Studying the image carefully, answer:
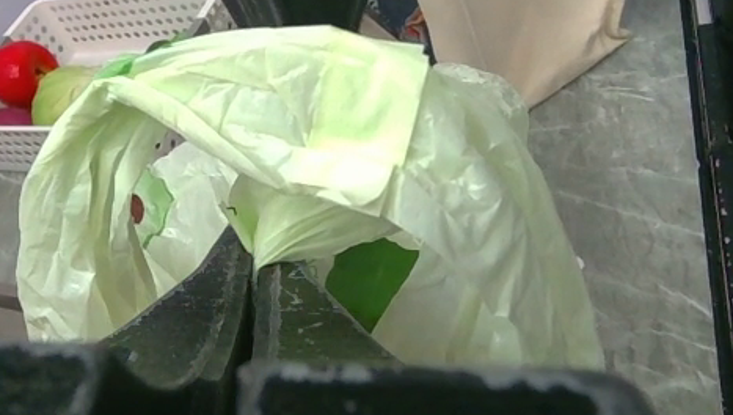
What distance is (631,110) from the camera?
509mm

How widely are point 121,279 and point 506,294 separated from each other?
0.227 ft

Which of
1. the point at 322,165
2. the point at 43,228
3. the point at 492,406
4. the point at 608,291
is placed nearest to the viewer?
the point at 492,406

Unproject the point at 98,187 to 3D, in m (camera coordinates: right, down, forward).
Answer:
(-0.048, -0.003, 0.117)

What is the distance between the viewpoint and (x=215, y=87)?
0.300 ft

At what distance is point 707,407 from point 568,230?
132 millimetres

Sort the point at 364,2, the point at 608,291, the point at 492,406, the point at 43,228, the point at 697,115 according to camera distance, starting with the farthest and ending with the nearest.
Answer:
the point at 697,115, the point at 608,291, the point at 364,2, the point at 43,228, the point at 492,406

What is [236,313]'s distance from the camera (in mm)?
92

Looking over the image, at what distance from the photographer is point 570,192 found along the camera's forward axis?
19.03 inches

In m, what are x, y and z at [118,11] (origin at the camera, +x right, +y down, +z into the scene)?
(-0.284, -0.224, 0.737)

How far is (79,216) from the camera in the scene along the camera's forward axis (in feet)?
0.386

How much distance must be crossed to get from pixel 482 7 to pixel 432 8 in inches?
1.38

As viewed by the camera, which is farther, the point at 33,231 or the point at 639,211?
the point at 639,211

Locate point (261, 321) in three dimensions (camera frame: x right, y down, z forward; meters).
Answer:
(-0.014, 0.015, 0.092)

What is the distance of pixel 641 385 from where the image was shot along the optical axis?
0.396 m

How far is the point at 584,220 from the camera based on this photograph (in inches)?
18.43

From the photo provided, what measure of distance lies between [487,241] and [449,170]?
0.013m

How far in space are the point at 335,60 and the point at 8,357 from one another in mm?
64

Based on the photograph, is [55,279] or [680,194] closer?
[55,279]

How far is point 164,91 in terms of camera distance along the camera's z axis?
0.093 metres

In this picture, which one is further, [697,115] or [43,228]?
[697,115]

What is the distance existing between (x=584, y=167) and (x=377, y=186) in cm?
43.2

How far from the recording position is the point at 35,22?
2.503 feet
